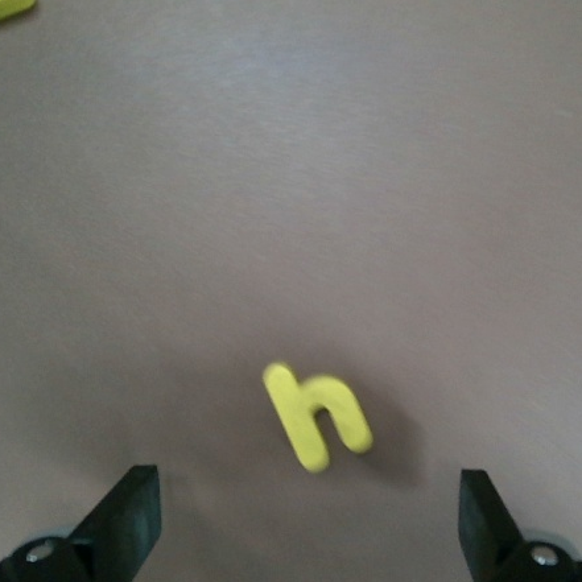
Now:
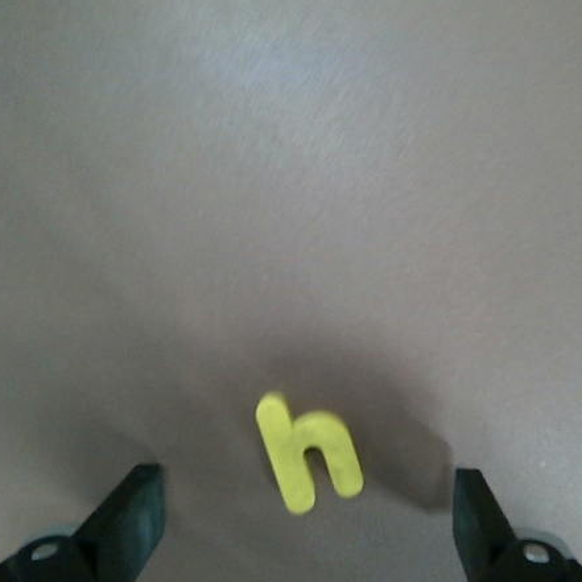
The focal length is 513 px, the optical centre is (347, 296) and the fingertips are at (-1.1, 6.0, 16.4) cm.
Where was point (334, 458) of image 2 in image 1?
[342, 416]
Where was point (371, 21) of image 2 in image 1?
[334, 18]
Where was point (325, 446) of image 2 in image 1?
[332, 406]
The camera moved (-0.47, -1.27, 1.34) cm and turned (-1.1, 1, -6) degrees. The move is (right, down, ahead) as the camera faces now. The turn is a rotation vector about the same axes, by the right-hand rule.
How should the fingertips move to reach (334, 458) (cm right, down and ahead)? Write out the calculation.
In image 1: (342, 416)
Lens distortion: small
Corrected for the turn = (342, 416) rotated by (1.1, -1, 6) degrees = (321, 404)
Parallax in y = 404 - 458 = -54 px
Pixels from centre = 404 - 296 = 108 px
Depth = (focal length · move down - pixels from centre · move ahead) / parallax = (513 · (-1.27) - 108 · 1.34) / (-54) = (-651.51 - 144.72) / (-54) = -796.23 / (-54) = 14.7 cm
Right of the camera = (x - centre x) · depth / focal length = (334 - 347) · 14.7 / 513 = -0.4 cm
Down from the camera = (y - centre y) · depth / focal length = (458 - 296) · 14.7 / 513 = 4.6 cm
Offset = (right, down, depth) - fingertips = (-0.4, 4.6, 14.7) - (-1.1, 6.0, 16.4) = (0.7, -1.4, -1.7) cm
Between the fingers? maybe
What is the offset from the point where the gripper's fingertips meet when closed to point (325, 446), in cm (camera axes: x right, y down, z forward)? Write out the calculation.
In image 1: (332, 406)
Lens distortion: small
Corrected for the turn = (332, 406) rotated by (1.1, -1, 6) degrees = (312, 393)
Parallax in y = 393 - 446 = -53 px
Pixels from centre = 393 - 296 = 97 px
Depth = (focal length · move down - pixels from centre · move ahead) / parallax = (513 · (-1.27) - 97 · 1.34) / (-53) = (-651.51 - 129.98) / (-53) = -781.49 / (-53) = 14.7 cm
Right of the camera = (x - centre x) · depth / focal length = (325 - 347) · 14.7 / 513 = -0.6 cm
Down from the camera = (y - centre y) · depth / focal length = (446 - 296) · 14.7 / 513 = 4.3 cm
Offset = (right, down, depth) - fingertips = (-0.6, 4.3, 14.7) - (-1.1, 6.0, 16.4) = (0.5, -1.7, -1.7) cm
Between the fingers? maybe
